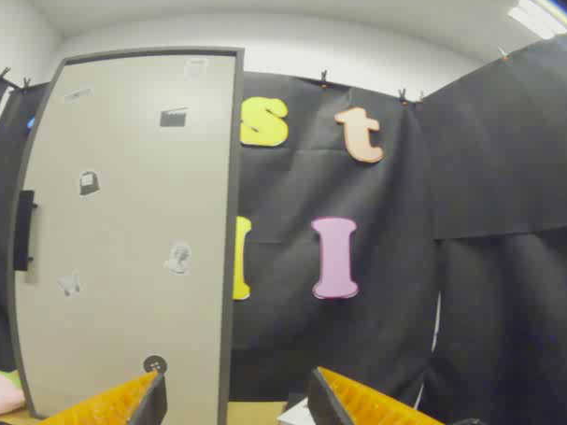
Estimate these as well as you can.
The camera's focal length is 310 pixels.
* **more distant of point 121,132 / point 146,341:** point 121,132
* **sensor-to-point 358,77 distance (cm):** 145.7
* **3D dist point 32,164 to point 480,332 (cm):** 122.4
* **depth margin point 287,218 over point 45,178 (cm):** 58.6
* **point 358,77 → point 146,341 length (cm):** 164.4
